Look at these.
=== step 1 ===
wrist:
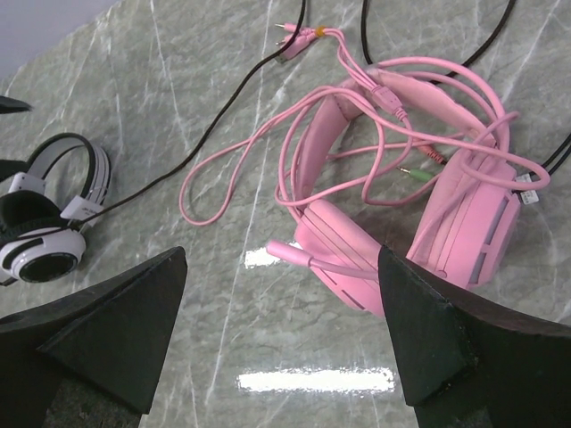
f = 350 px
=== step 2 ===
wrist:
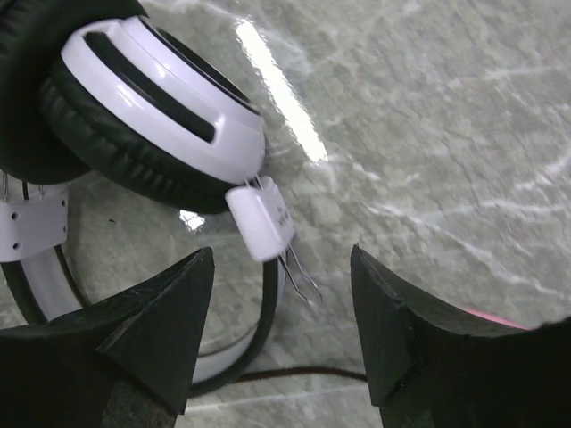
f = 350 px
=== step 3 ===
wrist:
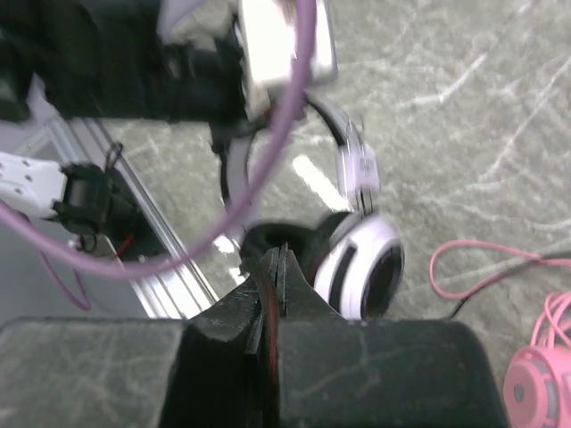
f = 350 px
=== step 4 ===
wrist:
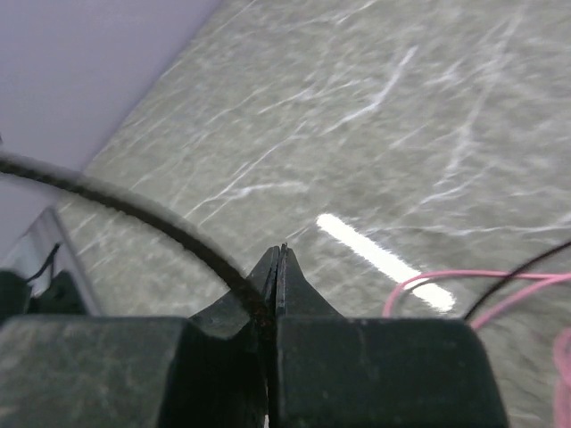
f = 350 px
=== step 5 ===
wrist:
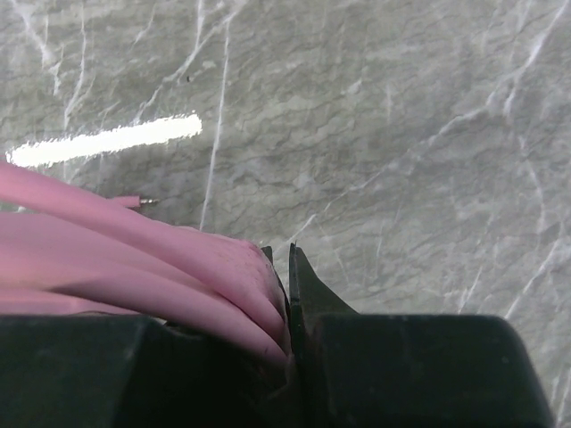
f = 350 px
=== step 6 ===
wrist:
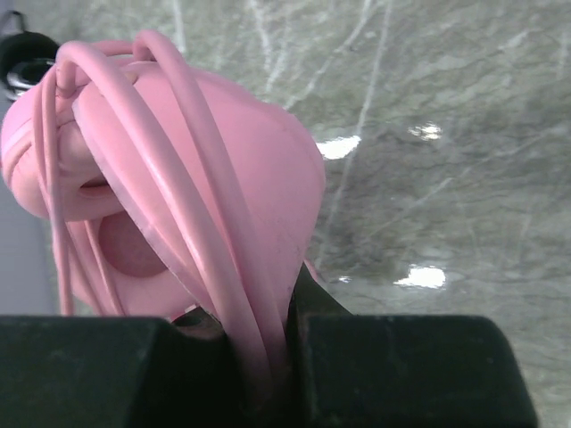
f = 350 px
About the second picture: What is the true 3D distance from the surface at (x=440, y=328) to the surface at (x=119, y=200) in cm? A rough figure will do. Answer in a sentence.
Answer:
The 3D distance between the surface at (x=440, y=328) and the surface at (x=119, y=200) comes to 21 centimeters.
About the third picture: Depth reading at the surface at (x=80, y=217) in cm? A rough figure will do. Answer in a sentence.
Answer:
In camera coordinates, the surface at (x=80, y=217) has a depth of 44 centimeters.
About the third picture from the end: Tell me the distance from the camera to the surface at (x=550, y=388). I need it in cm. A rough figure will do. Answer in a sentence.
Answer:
In camera coordinates, the surface at (x=550, y=388) has a depth of 25 centimeters.
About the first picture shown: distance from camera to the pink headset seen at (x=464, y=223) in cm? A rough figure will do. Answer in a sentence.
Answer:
As far as I can tell, the pink headset seen at (x=464, y=223) is 21 centimeters from the camera.
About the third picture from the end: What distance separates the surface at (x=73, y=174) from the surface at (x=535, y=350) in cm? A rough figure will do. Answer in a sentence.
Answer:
The surface at (x=535, y=350) lies at a distance from the surface at (x=73, y=174) of about 78 centimeters.
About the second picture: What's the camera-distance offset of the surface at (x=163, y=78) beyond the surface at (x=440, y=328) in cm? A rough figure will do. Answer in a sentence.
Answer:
From the viewpoint, the surface at (x=163, y=78) is farther than the surface at (x=440, y=328) by approximately 7 centimeters.
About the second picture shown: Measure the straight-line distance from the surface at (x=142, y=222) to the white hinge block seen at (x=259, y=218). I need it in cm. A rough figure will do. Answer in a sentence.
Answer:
Measured point to point, the surface at (x=142, y=222) and the white hinge block seen at (x=259, y=218) are 11 centimeters apart.
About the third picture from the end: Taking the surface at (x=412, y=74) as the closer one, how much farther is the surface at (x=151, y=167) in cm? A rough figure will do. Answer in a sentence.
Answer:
How much farther the surface at (x=151, y=167) is than the surface at (x=412, y=74) from the camera: 17 centimeters.
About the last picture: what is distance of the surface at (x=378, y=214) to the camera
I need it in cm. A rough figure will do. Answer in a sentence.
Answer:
From where the picture was taken, the surface at (x=378, y=214) is about 30 centimeters away.
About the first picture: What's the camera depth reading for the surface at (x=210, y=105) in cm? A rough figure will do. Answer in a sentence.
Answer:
The distance from the camera to the surface at (x=210, y=105) is 44 centimeters.
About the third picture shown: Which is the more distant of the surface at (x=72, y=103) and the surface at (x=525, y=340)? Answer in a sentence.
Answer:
Comparing how far the surface at (x=72, y=103) and the surface at (x=525, y=340) are from the camera, the farther is the surface at (x=525, y=340).
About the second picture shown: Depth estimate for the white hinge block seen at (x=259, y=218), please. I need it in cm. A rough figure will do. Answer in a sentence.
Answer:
The white hinge block seen at (x=259, y=218) lies at roughly 15 centimeters from the camera.
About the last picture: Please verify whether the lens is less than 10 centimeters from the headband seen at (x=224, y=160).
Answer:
yes
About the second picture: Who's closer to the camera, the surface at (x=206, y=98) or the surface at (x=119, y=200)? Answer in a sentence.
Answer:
Between the surface at (x=206, y=98) and the surface at (x=119, y=200), the one closer to the camera is the surface at (x=206, y=98).
